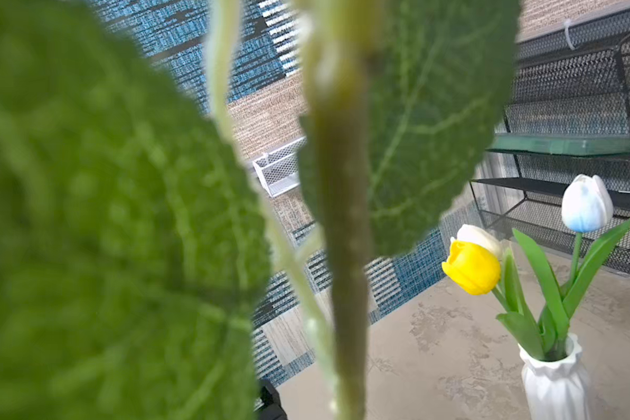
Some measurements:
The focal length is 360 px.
Question: Looking at a transparency of this image from its reverse side, is the white ribbed vase to the right or left?
Answer: Left.

Question: Would nudging the camera rightward bring the white ribbed vase closer to the middle of the view?
Answer: Yes.

Question: If the white tulip at [587, 207] were slid straight toward the yellow tulip at [471, 267], would it move left or right across the image?
Answer: Left.

Question: Which is nearer the right edge of the frame, the yellow tulip at [471, 267] or the white tulip at [587, 207]?
Answer: The white tulip.

